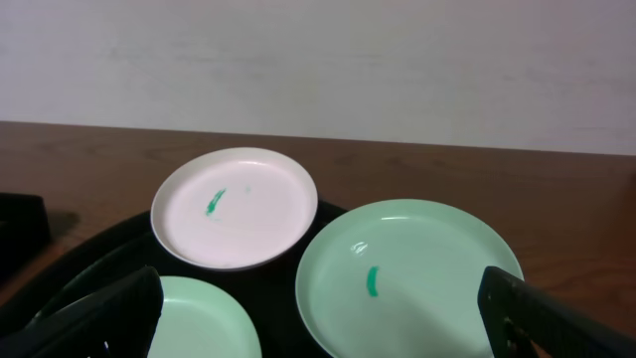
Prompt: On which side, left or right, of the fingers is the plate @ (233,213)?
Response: left

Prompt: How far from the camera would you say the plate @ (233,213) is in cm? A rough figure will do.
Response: 37 cm

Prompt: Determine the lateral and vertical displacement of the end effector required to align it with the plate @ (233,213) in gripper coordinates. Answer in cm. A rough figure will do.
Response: 9 cm left, then 12 cm down

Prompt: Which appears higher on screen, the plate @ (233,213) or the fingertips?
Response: the plate @ (233,213)

